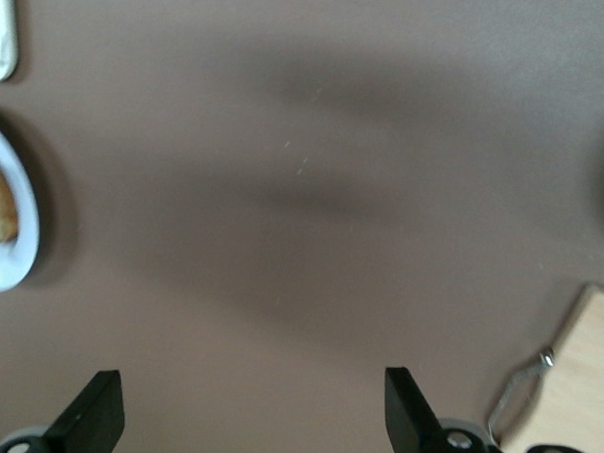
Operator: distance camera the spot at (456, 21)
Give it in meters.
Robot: 0.291
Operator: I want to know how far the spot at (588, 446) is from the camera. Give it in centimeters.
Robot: 35.3
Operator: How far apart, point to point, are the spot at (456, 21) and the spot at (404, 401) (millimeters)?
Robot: 257
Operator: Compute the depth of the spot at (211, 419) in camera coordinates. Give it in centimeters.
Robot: 49.7
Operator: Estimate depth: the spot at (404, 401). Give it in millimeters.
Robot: 126
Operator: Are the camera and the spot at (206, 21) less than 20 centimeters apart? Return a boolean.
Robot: False
